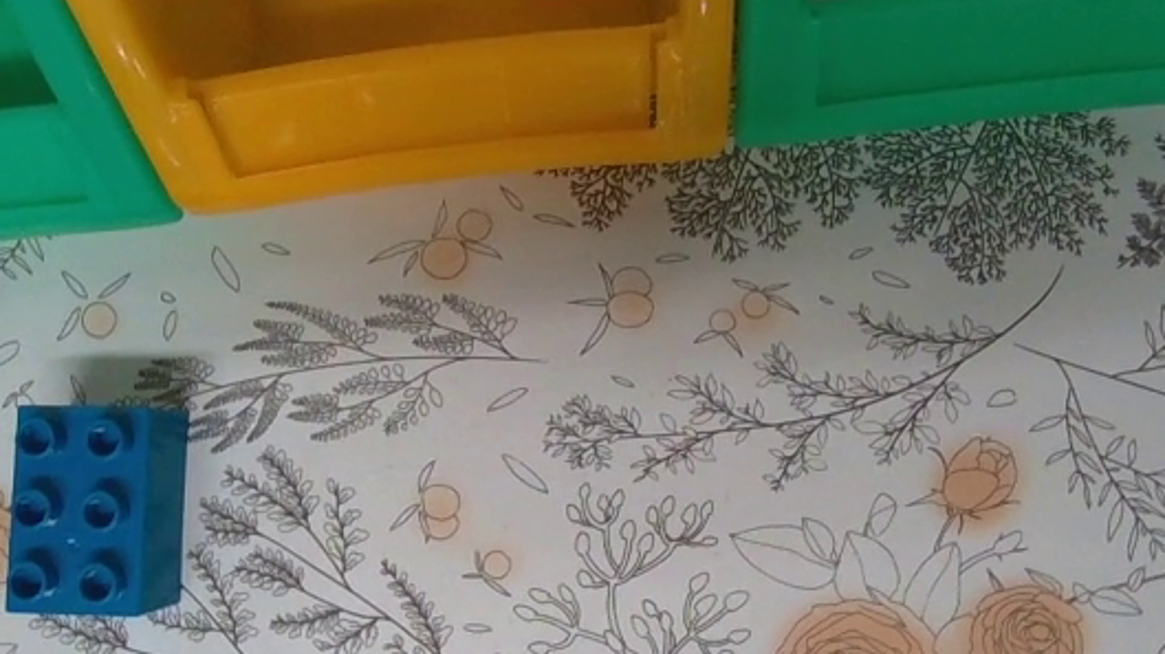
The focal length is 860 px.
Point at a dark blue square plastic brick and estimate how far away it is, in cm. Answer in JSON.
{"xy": [100, 472], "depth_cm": 19.4}
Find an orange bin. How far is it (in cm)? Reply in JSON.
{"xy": [305, 38], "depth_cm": 21.3}
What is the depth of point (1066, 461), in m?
0.20
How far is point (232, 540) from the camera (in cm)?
21.2
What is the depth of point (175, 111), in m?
0.17
